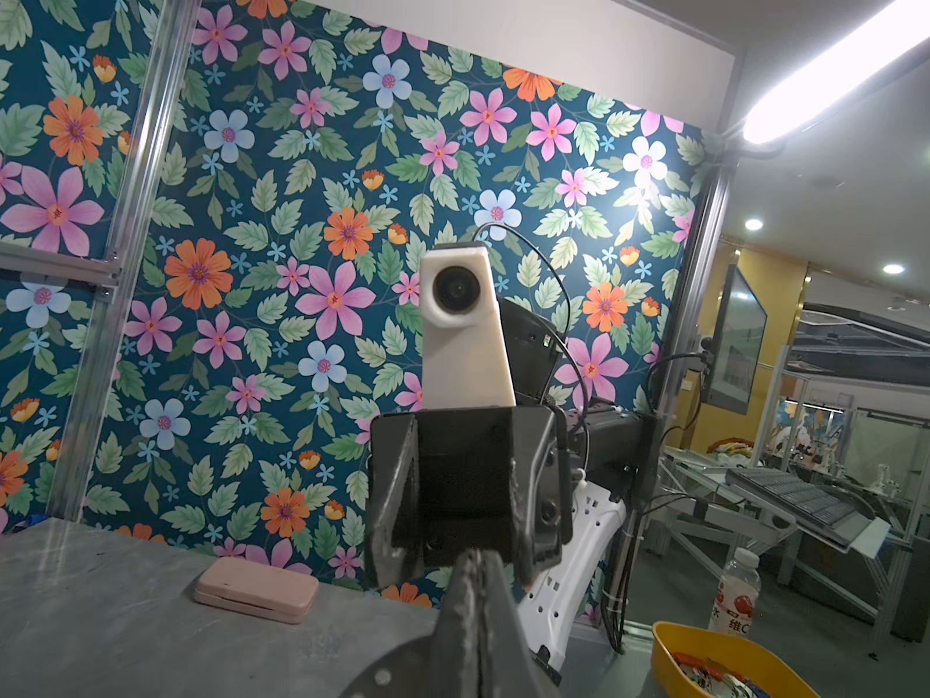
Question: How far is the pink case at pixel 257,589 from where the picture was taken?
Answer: 23.0 inches

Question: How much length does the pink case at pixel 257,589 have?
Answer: 6.5 inches

